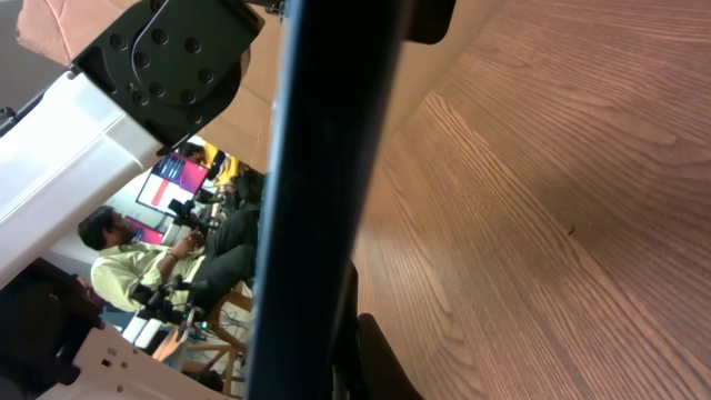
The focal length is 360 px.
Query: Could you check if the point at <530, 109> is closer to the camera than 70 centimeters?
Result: Yes.
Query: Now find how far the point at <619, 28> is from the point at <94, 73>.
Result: Best guess: 53.9 centimeters.
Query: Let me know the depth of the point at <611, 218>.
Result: 33.7 centimeters.
